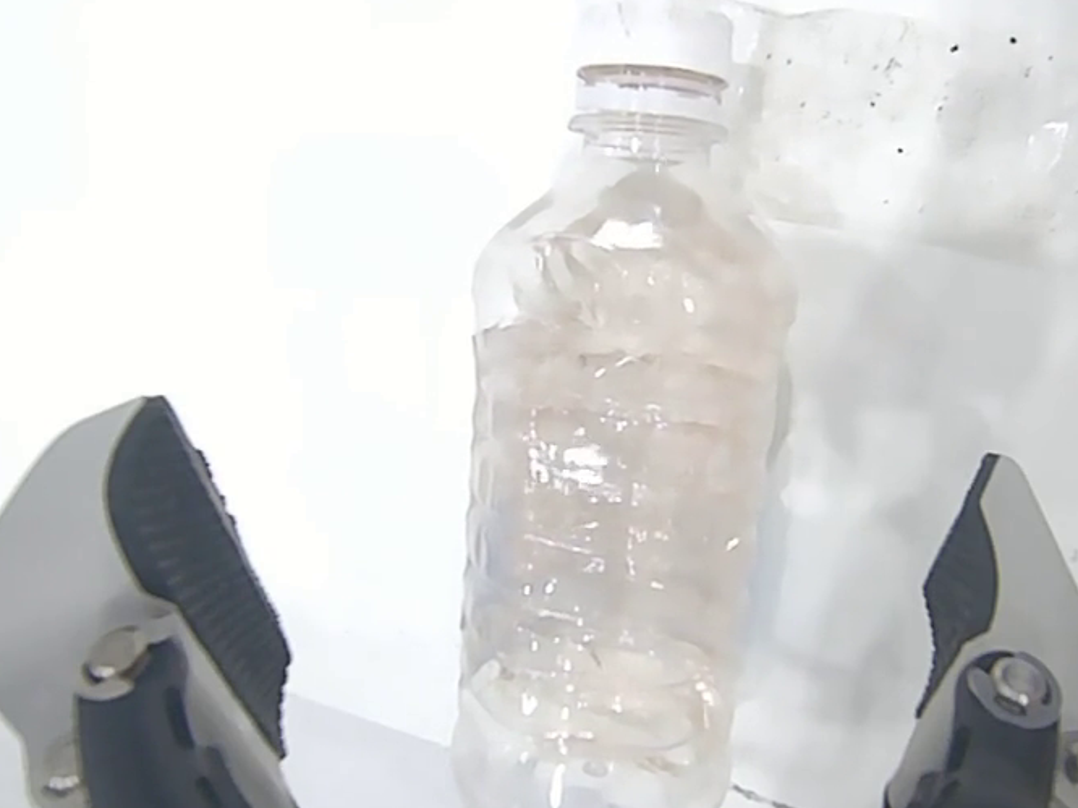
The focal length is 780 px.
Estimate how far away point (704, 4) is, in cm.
17.3
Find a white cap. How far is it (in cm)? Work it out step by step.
Pixel: (638, 28)
Edges: (579, 25), (732, 40)
Span in the image = sqrt((732 - 579)^2 + (40 - 25)^2) = 154 px
True span: about 2.9 cm
Depth = focal length * true span / span in the image = 780 * 2.9 / 154 = 14.7 cm
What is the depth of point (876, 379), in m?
0.19
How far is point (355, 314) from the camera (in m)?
0.21
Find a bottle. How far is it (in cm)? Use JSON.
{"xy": [638, 295], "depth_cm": 13.5}
